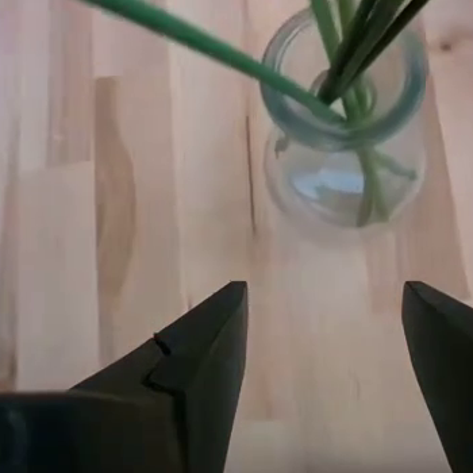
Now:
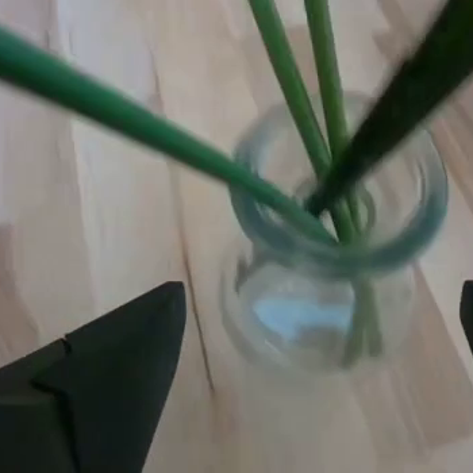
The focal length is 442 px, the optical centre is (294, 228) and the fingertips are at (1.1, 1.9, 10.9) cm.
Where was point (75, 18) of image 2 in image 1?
out of view
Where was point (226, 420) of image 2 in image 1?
[262, 256]
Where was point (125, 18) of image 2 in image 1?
out of view
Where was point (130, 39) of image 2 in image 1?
out of view
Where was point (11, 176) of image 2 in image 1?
[117, 39]
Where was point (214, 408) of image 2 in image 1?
[253, 244]
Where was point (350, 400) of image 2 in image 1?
[357, 252]
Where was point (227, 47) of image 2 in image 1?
out of view
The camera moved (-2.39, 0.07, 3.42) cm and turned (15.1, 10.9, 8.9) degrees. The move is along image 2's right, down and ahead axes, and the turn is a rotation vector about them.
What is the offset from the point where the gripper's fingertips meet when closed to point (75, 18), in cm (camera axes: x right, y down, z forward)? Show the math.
Match in image 1: out of view, so can't triangulate
Depth ≈ 25.1 cm
Right of the camera ≈ -12.6 cm
Down from the camera ≈ -12.1 cm
Offset = (right, down, depth) - fingertips = (-12.6, -12.1, 25.1) - (1.1, 1.9, 10.9) = (-13.7, -14.0, 14.2) cm
Between the fingers? no
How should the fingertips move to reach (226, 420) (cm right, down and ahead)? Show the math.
Match in image 1: (262, 256)
Lens distortion: small
Without the rotation = (262, 256) rotated by (-15.1, -10.9, -8.9) degrees = (186, 393)
Parallax in x = 186 - 226 = -40 px
Pixels from centre = 186 - 294 = -108 px
Depth = (focal length · move right - pixels from centre · move ahead) / parallax = (442 · (-2.39) - (-108) · 3.42) / (-40) = (-1056.38 - (-369.36)) / (-40) = -687.02 / (-40) = 17.2 cm
Right of the camera = (x - centre x) · depth / focal length = (226 - 294) · 17.2 / 442 = -2.6 cm
Down from the camera = (y - centre y) · depth / focal length = (420 - 228) · 17.2 / 442 = 7.5 cm
Offset = (right, down, depth) - fingertips = (-2.6, 7.5, 17.2) - (1.1, 1.9, 10.9) = (-3.7, 5.6, 6.3) cm
Between the fingers? no
